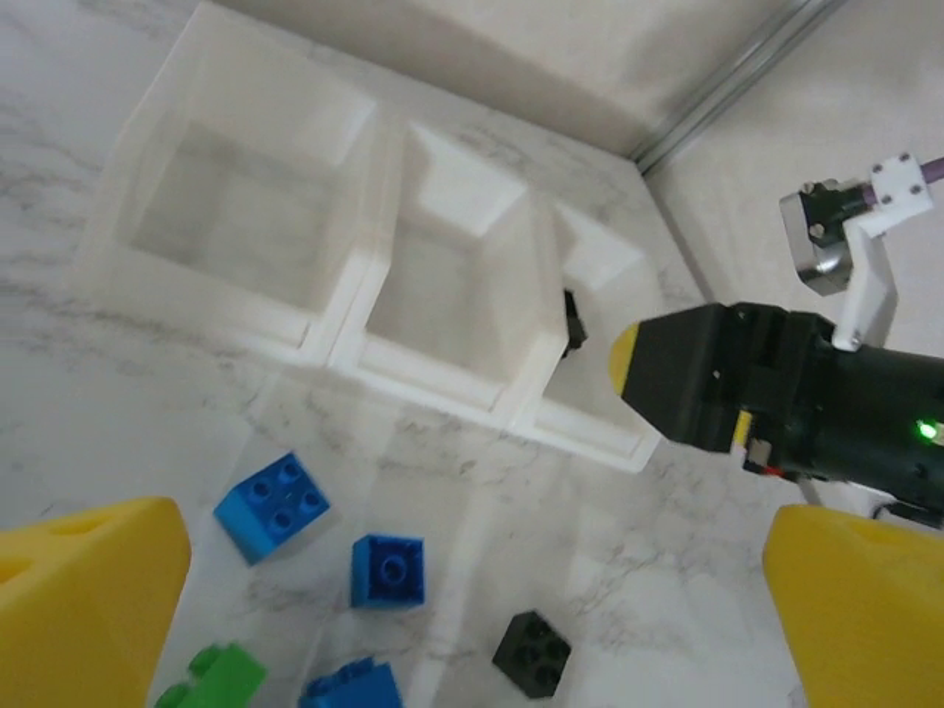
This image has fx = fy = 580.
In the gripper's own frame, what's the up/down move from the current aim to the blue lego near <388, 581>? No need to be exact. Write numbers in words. down by six inches
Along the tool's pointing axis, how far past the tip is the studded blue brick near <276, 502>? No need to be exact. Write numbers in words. five inches
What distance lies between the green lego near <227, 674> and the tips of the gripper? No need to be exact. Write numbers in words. seven inches
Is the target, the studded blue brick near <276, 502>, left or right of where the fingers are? left
